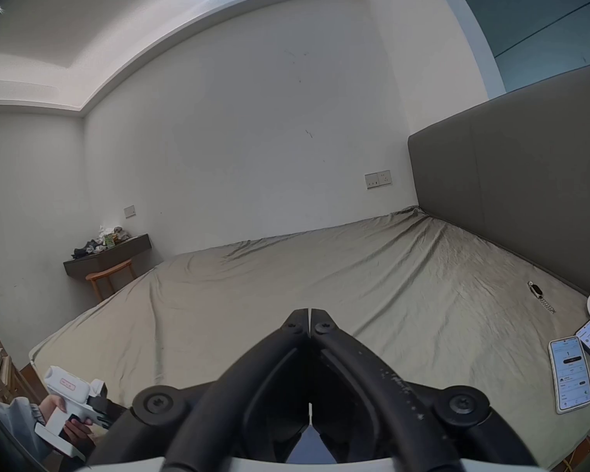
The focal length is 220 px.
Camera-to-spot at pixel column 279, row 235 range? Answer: 158.2 centimeters
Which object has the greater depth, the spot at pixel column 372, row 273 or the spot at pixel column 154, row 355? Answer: the spot at pixel column 372, row 273
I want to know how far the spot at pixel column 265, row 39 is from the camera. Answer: 119.9 centimeters
